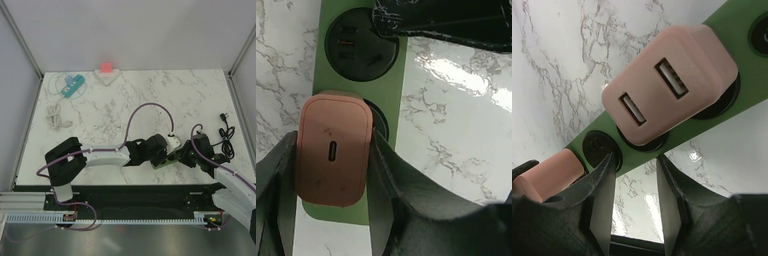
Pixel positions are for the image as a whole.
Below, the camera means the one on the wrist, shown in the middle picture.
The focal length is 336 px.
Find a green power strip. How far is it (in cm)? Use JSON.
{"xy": [387, 75], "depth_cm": 16.7}
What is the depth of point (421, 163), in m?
0.200
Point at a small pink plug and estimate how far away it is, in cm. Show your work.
Position in the image: (333, 182)
Edge pixels: (325, 204), (340, 93)
Apparent size = √((340 - 325)² + (204 - 93)²) = 112 px
Physical size ≈ 4.3 cm
Depth = focal length · physical size / apparent size = 336 · 4.3 / 112 = 12.9 cm
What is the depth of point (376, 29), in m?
0.161
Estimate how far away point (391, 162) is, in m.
0.104
